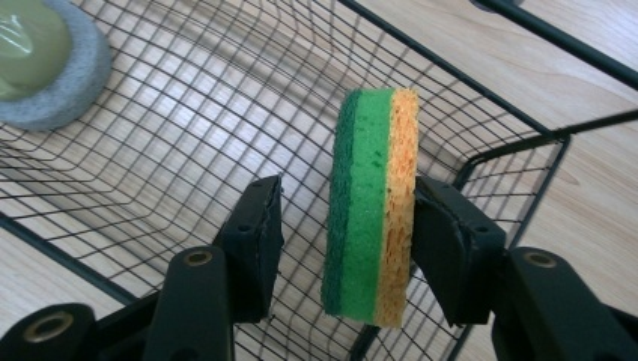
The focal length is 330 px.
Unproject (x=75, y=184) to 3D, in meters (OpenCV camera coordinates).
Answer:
(-0.146, 0.003, 0.196)

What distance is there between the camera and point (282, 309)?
193 mm

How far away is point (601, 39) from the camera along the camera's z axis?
8.82 inches

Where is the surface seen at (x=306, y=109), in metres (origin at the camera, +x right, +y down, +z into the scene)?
(-0.008, -0.045, 0.207)

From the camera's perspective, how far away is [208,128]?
203mm

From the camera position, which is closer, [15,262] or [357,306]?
[357,306]

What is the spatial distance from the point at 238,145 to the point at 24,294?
0.489ft

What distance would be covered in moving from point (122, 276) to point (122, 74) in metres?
0.12

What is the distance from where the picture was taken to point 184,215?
19.6 centimetres

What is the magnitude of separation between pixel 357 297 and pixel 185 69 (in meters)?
0.18

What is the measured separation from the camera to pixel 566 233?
207 millimetres

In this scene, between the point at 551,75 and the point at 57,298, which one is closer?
the point at 57,298

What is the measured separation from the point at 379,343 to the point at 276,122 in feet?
0.48

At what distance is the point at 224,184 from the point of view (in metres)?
0.20

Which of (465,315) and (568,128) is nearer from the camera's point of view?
(465,315)

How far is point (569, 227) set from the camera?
0.680ft

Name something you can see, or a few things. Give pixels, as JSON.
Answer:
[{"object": "sponge", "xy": [372, 206]}]

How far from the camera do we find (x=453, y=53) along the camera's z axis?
21.8 cm
